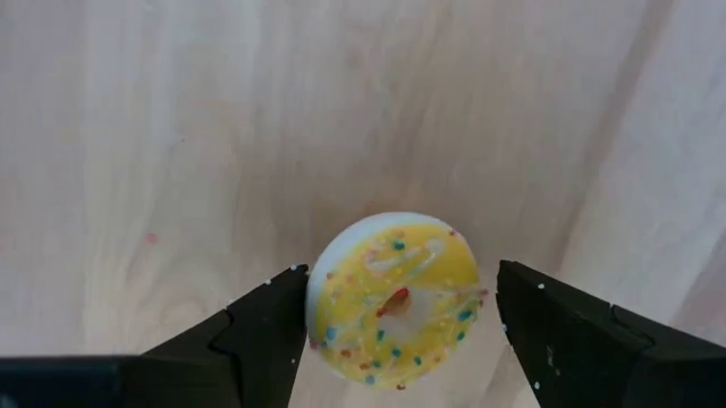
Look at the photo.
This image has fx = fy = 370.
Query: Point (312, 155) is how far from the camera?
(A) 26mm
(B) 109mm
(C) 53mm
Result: (B) 109mm
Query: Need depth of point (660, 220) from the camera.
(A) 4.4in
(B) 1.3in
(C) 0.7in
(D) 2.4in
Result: (A) 4.4in
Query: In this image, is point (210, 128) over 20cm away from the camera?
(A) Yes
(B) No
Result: (B) No
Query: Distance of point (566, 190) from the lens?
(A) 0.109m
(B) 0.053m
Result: (A) 0.109m
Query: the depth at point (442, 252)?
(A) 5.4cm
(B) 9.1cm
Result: (B) 9.1cm
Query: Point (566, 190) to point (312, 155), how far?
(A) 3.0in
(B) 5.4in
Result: (A) 3.0in
